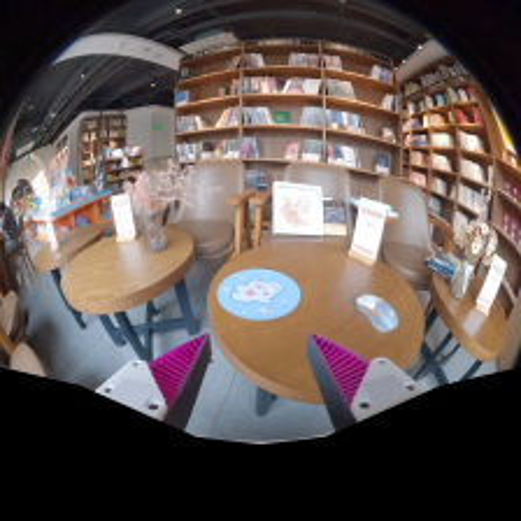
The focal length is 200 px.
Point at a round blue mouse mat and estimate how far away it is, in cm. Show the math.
Location: (259, 291)
Endpoints: (217, 295), (298, 295)
Apparent span = 298 - 217 = 81 px
Physical span: about 20.1 cm
Depth = focal length * physical span / apparent span = 200 * 20.1 / 81 = 49.6 cm
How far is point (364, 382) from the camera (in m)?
0.075
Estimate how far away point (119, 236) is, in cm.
75.8
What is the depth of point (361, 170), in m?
1.766
